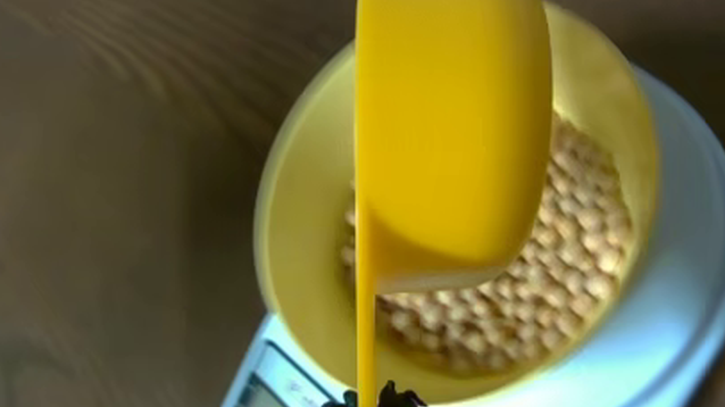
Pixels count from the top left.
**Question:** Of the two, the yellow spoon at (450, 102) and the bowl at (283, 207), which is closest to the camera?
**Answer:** Closer: the yellow spoon

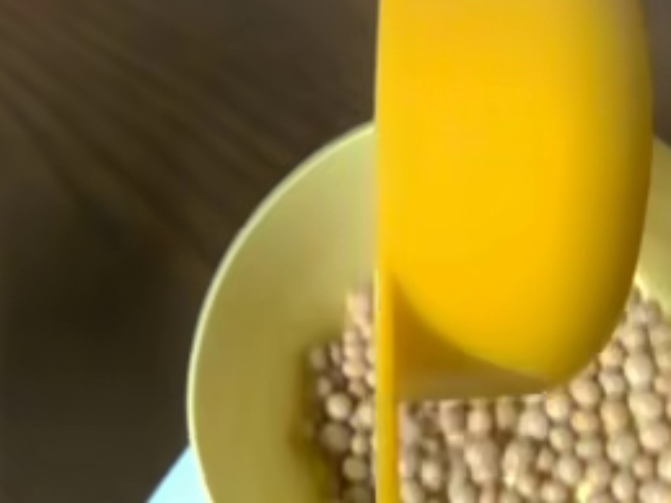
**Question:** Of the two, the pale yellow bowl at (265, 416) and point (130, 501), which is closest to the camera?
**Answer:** Closer: the pale yellow bowl at (265, 416)

